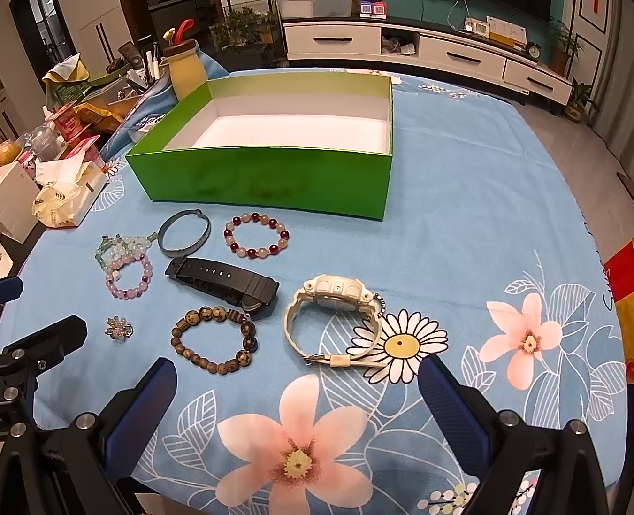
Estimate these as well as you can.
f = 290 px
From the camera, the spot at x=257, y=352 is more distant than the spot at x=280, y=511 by 7.0 cm.
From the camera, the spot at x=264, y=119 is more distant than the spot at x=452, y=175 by 8.8 cm.
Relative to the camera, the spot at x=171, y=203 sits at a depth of 30.7 cm.
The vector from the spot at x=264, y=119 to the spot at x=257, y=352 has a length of 34.1 cm.
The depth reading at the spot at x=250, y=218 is 27.9 cm.
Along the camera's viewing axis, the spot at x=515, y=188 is 29.6 cm out.
